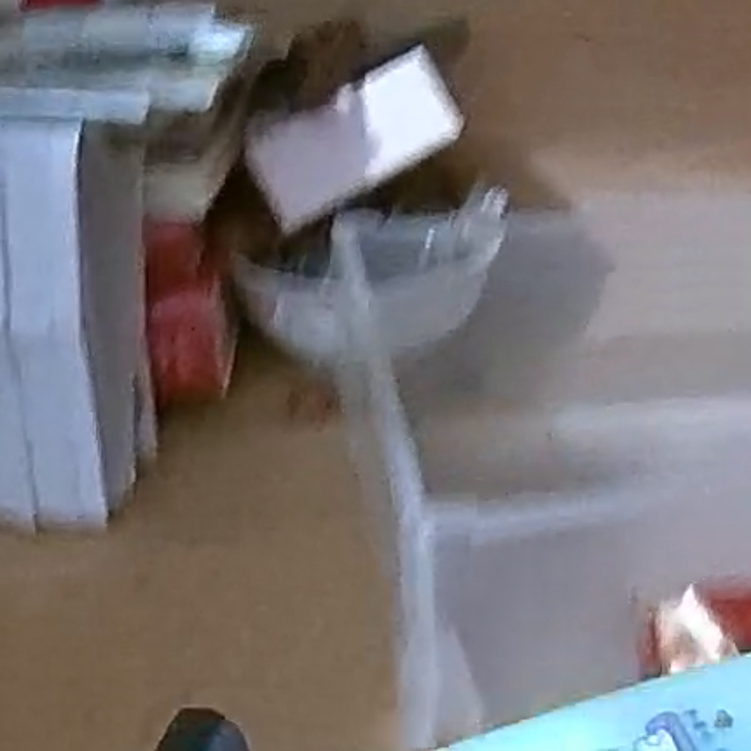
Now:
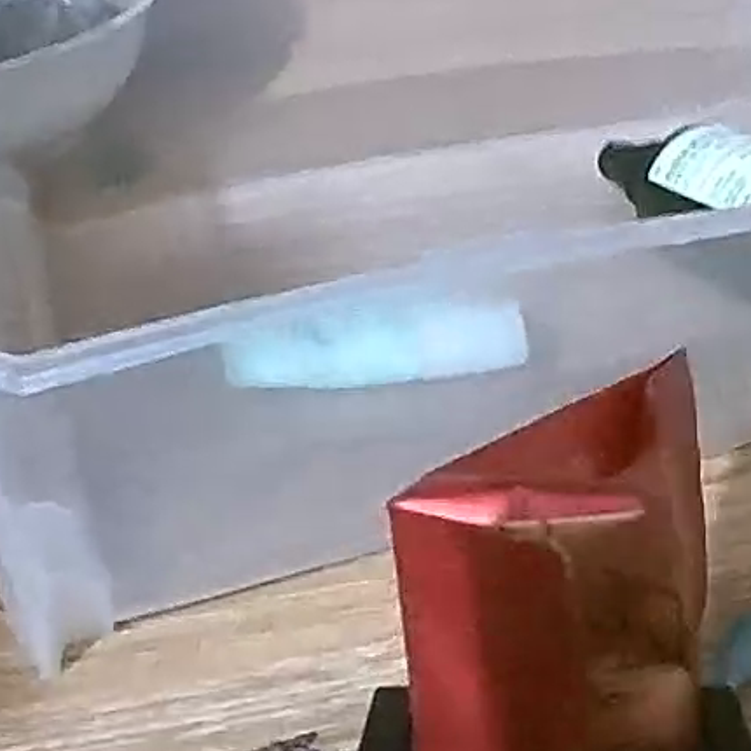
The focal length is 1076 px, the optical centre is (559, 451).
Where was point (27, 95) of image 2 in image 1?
[408, 312]
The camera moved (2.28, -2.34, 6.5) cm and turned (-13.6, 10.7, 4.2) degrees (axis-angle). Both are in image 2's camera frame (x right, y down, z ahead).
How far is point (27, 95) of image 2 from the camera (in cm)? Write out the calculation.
Same point in image 1: (408, 312)
Lens distortion: too large to triangulate
Depth by eye ≈ 26.2 cm
